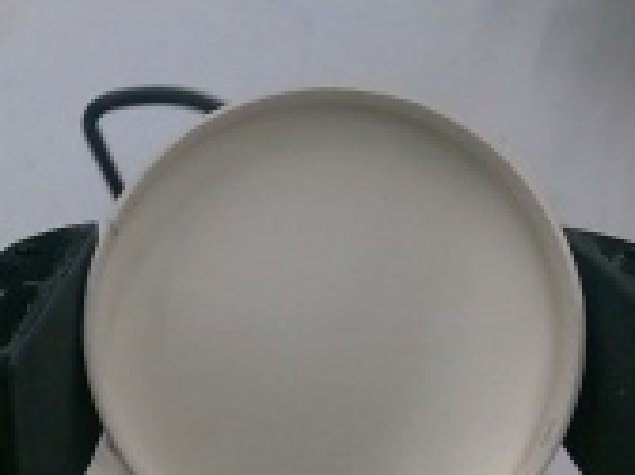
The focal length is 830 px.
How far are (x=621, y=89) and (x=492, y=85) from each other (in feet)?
0.209

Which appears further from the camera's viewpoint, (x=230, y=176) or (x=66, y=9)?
(x=66, y=9)

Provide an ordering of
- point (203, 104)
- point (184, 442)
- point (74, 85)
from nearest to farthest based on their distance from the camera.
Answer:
point (184, 442) → point (203, 104) → point (74, 85)

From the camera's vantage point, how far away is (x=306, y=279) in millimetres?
89

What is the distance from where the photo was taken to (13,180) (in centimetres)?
41.9

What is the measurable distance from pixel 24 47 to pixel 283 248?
16.74 inches

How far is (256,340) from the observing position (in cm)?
8.7

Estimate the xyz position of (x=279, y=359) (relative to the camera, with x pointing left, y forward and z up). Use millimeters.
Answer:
(4, 87, -13)

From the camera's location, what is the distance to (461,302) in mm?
90

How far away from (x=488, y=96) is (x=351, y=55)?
0.249 feet

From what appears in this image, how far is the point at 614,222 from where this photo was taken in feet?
1.294

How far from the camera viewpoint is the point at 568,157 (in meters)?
0.413

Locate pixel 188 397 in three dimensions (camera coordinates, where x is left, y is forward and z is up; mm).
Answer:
(14, 86, -17)

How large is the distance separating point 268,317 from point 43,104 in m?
0.393

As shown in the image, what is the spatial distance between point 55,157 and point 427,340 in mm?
373

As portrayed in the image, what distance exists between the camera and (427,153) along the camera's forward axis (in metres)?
0.091

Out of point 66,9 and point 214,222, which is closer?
point 214,222

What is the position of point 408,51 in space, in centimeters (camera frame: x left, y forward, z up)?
(-4.8, 45.3, 9.9)

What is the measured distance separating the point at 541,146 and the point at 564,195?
30 millimetres

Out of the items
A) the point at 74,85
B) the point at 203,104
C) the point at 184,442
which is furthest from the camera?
the point at 74,85

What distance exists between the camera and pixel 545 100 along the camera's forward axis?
0.432 metres

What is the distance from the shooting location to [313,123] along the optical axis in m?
0.090

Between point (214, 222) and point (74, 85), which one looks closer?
point (214, 222)
